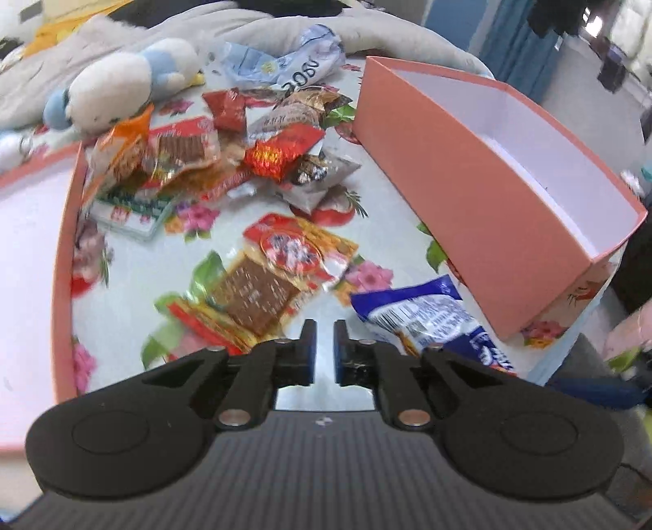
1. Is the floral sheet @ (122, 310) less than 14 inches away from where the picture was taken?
yes
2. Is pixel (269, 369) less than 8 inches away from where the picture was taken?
yes
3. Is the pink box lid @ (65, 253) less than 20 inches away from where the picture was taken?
yes
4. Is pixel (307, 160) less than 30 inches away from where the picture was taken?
yes
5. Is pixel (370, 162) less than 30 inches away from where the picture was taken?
yes
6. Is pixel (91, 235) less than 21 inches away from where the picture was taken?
yes
